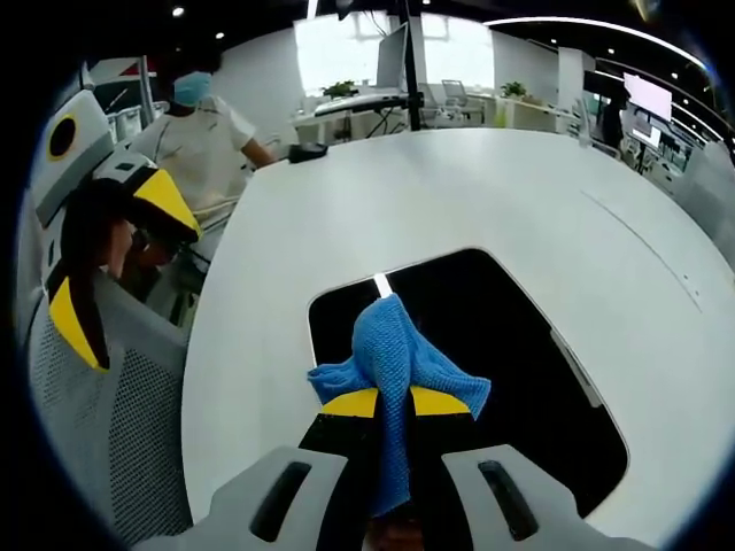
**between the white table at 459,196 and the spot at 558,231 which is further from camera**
white table at 459,196

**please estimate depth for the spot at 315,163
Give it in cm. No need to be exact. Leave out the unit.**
46

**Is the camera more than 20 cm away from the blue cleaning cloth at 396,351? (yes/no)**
no

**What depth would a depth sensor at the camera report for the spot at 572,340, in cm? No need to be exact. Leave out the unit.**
13

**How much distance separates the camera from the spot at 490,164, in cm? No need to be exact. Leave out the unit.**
36

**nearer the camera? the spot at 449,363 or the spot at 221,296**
spot at 449,363

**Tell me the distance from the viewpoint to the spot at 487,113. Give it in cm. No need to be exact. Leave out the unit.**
300

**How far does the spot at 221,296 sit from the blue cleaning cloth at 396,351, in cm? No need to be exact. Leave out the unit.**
19

